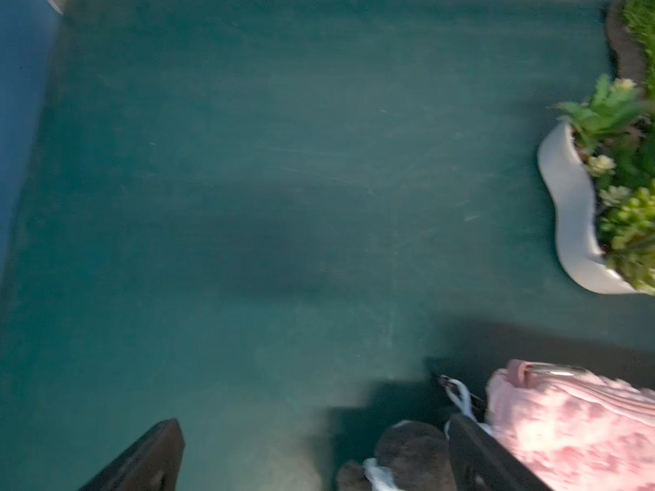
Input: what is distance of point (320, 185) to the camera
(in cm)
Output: 25.7
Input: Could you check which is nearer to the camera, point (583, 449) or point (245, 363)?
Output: point (583, 449)
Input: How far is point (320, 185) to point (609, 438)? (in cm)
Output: 25.0
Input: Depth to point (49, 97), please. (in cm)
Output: 26.3
